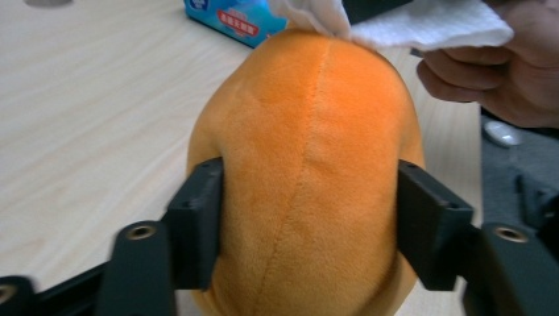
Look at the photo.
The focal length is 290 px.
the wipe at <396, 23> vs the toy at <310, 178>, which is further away The wipe sits farther back.
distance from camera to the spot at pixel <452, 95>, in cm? Depth: 17.7 cm.
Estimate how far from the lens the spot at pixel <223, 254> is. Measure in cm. Maybe 8.2 cm.
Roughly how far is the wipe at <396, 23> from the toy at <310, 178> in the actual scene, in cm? Estimated: 7.4 cm.
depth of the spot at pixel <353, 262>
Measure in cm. About 7.5 cm.
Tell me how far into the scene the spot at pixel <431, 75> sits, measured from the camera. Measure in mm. 178 mm from the camera.
